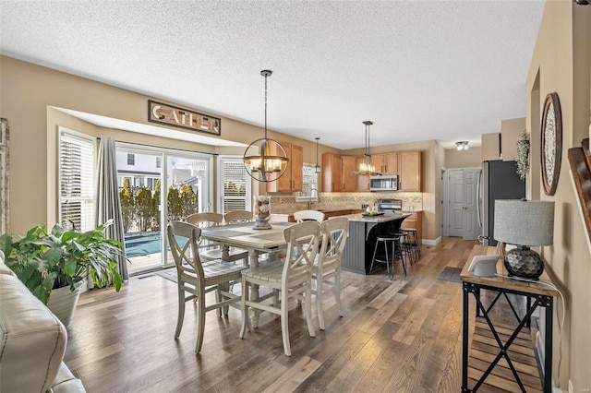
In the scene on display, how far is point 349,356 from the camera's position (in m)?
2.14

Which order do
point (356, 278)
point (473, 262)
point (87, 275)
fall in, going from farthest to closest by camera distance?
point (356, 278)
point (87, 275)
point (473, 262)

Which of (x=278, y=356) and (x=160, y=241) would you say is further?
(x=160, y=241)

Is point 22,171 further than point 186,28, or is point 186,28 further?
point 22,171

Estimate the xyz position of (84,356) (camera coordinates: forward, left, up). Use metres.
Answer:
(2.17, 1.63, -1.24)

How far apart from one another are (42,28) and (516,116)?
603 centimetres

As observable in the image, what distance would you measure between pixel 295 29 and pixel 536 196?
2.65m

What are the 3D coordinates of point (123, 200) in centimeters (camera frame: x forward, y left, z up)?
(430, 264, -6)

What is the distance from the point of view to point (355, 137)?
6309mm

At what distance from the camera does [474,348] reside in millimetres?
2188

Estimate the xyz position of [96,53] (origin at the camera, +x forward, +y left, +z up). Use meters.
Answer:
(2.49, 1.77, 1.27)

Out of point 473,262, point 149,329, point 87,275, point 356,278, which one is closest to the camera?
point 473,262

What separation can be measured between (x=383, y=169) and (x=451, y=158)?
2390 millimetres

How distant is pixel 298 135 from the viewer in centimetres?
612

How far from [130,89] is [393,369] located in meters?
3.91

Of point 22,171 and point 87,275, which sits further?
point 87,275

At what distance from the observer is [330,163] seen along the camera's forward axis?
23.4 ft

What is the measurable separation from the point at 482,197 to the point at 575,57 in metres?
2.88

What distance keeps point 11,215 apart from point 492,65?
4797mm

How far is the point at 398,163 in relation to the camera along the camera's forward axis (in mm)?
6855

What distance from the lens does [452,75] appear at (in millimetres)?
2975

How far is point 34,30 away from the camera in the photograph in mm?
2152

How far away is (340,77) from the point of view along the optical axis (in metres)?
3.04
